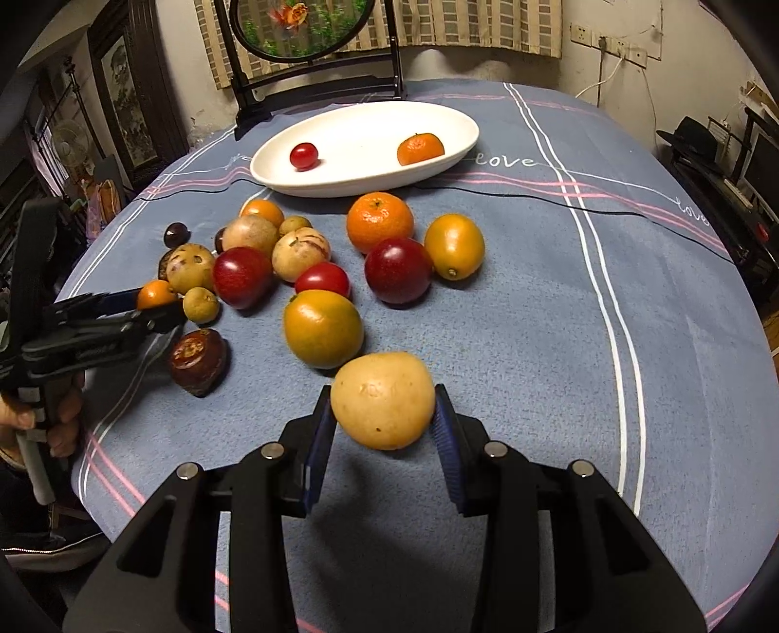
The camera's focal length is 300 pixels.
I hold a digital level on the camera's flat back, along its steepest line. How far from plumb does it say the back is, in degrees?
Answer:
52°
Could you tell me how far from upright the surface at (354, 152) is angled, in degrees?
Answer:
88°
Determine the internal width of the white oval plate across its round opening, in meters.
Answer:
0.243 m
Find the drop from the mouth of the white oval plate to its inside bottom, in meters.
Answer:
0.028 m
